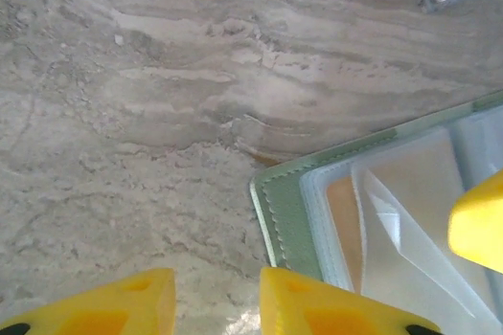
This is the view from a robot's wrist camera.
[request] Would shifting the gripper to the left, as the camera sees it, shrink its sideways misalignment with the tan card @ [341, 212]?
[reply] no
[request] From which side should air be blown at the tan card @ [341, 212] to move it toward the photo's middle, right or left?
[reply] right
